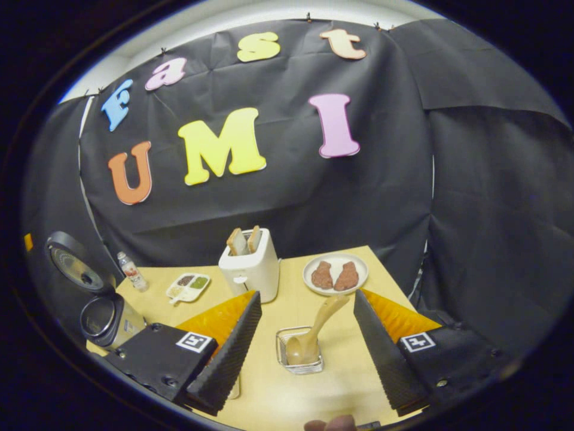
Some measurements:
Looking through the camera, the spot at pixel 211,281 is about 0.630m away.
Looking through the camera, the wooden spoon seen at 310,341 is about 0.260m away.
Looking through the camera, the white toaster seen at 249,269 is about 0.450m away.
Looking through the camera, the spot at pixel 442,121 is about 0.523m away.
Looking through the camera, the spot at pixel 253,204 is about 0.770m away.
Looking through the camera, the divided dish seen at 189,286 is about 0.593m away.
